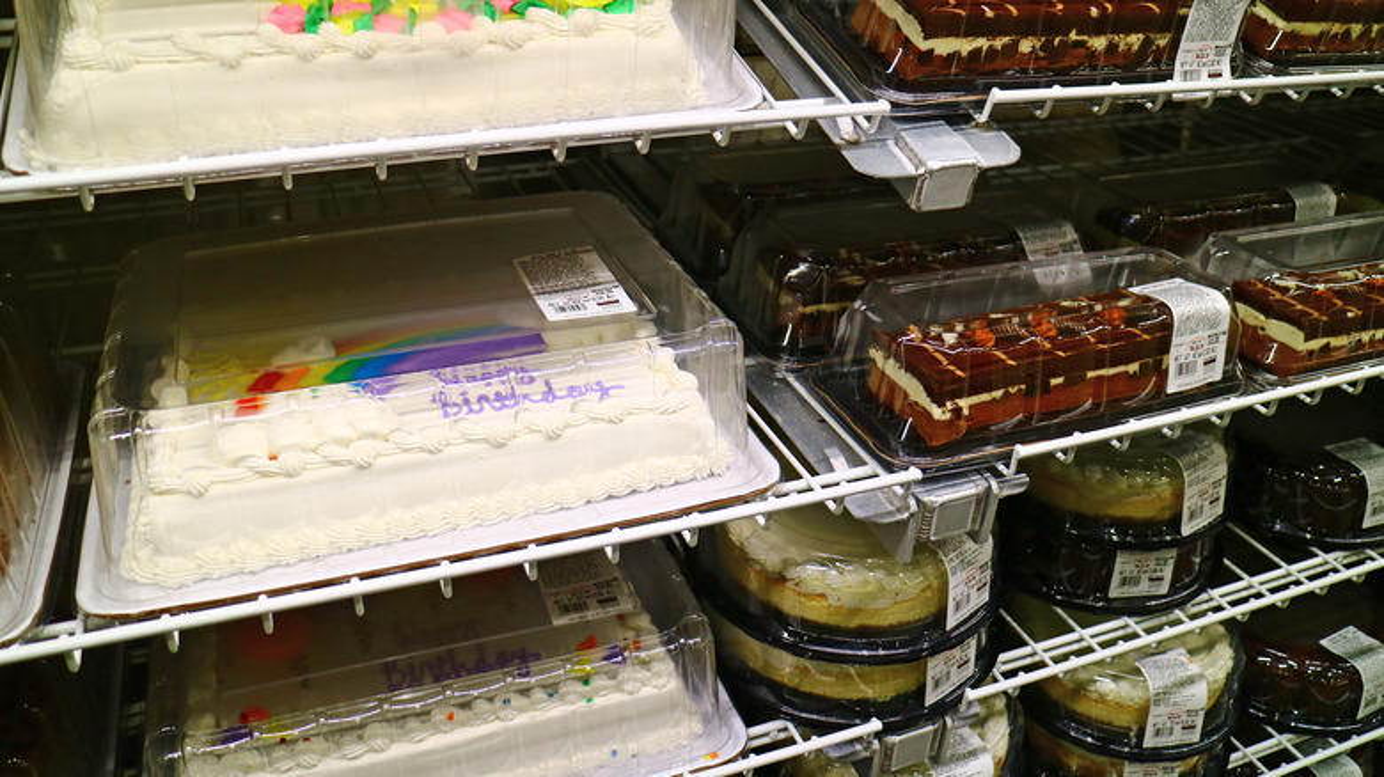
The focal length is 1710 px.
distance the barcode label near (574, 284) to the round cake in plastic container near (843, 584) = 278 mm
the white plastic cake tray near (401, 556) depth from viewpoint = 1023 mm
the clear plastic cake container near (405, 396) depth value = 1058 mm
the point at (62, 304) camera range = 1352 mm
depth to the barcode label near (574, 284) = 1163 mm
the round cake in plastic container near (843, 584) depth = 1185 mm
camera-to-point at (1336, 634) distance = 1502 mm
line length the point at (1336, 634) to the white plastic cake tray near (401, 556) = 889 mm
